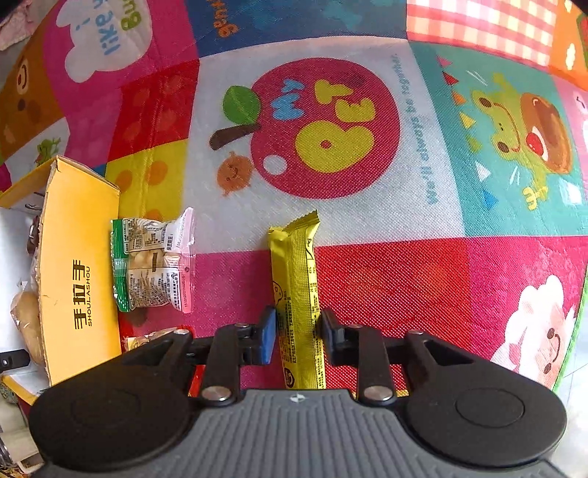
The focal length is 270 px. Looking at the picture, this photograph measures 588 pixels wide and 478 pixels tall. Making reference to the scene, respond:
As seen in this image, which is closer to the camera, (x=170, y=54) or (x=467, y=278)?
(x=467, y=278)

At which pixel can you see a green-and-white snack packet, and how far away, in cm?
(154,265), 17.0 cm

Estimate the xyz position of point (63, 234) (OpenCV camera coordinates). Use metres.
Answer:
(-0.162, -0.011, 0.142)

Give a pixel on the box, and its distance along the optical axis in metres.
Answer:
(79, 279), 0.156 metres

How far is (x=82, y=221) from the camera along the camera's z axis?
0.533 ft

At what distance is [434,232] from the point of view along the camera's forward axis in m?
0.17

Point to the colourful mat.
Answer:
[368,221]

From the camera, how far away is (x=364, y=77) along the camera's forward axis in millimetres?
190

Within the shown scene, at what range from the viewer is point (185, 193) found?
19.7 centimetres

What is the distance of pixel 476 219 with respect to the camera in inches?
6.41

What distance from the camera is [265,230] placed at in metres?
0.18

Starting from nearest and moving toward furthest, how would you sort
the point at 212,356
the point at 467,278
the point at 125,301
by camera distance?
the point at 212,356 → the point at 467,278 → the point at 125,301

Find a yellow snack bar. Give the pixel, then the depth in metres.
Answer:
(296, 279), 0.138 metres

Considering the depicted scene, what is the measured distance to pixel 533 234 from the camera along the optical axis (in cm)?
15.7

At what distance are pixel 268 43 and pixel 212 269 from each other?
20.8 centimetres

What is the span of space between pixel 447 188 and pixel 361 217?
0.219 ft

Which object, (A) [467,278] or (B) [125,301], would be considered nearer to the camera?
(A) [467,278]

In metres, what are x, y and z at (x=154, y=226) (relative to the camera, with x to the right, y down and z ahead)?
(-0.099, -0.016, 0.176)

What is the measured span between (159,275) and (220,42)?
216 mm

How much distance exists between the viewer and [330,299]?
0.17 metres

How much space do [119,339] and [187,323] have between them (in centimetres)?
7.3
